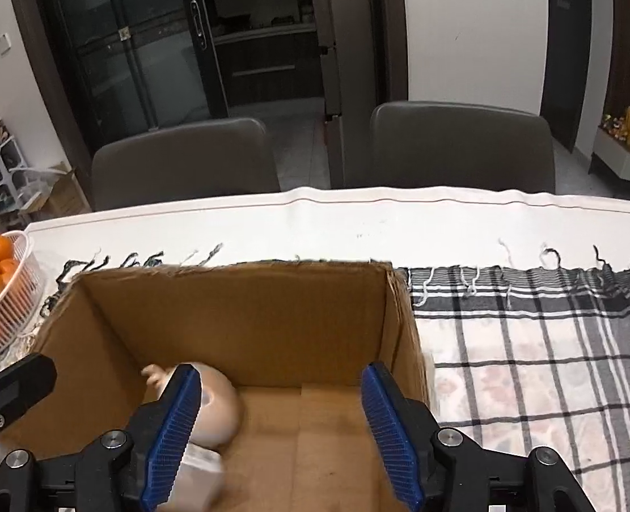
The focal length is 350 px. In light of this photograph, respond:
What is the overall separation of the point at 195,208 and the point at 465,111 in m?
0.495

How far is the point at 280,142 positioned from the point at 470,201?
2.135 meters

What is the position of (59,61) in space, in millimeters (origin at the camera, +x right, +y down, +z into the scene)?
(-1136, -937, 1102)

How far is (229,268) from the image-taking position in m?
0.209

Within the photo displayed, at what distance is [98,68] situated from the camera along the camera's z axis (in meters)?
1.177

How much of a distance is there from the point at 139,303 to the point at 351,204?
0.354 m

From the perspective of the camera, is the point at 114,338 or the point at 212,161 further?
the point at 212,161

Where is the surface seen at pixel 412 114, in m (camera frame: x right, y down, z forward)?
(0.169, -0.242, 0.547)

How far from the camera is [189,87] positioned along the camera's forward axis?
1.284 m

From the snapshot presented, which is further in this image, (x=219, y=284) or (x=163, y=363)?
(x=163, y=363)

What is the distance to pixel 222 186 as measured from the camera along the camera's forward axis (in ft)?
1.866

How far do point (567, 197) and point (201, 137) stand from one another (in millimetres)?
652

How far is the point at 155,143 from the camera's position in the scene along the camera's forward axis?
55.5 cm

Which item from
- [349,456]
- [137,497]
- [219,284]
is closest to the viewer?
[137,497]

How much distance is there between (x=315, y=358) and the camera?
0.262 metres

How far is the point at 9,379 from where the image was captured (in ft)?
0.273

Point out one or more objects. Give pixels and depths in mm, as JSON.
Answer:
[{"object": "plaid cloth", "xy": [530, 344], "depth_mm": 309}]

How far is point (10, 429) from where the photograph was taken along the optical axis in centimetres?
12.6
